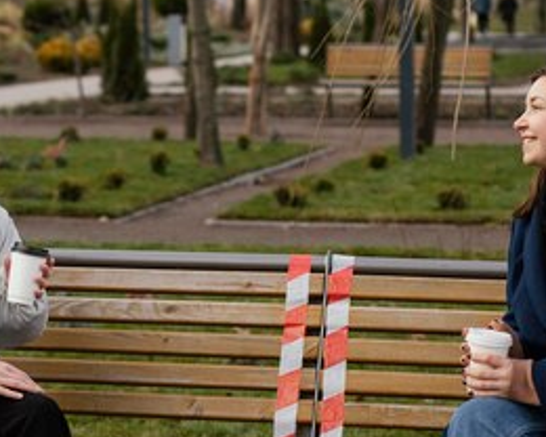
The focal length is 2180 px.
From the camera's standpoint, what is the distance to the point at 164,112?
27.6m

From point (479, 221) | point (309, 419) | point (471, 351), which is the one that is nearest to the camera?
point (471, 351)

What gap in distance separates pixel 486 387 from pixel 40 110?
23.9 meters

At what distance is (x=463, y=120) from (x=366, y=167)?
7.12 metres

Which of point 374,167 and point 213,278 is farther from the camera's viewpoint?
point 374,167

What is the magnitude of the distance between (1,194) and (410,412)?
1187 cm

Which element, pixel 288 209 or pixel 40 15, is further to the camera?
pixel 40 15

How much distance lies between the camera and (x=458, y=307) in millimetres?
5877

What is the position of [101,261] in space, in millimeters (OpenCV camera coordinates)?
(-459, 115, 5844)

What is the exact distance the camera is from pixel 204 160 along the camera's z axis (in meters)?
19.7

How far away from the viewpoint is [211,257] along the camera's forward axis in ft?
18.9

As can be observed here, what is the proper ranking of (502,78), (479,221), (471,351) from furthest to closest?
(502,78), (479,221), (471,351)

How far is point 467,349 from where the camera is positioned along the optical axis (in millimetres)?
4808

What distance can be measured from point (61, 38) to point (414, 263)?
35.9 meters

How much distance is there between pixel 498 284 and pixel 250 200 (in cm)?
1091

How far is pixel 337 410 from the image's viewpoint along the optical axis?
553cm

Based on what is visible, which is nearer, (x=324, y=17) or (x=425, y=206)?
(x=425, y=206)

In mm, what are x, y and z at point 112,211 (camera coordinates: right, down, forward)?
(-1179, -54, 16014)

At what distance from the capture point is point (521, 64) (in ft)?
123

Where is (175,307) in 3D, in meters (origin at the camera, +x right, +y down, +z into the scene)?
(-0.26, 0.23, 5.73)

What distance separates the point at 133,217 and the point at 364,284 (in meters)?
10.6

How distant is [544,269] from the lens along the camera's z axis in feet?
15.8

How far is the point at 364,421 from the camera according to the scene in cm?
550
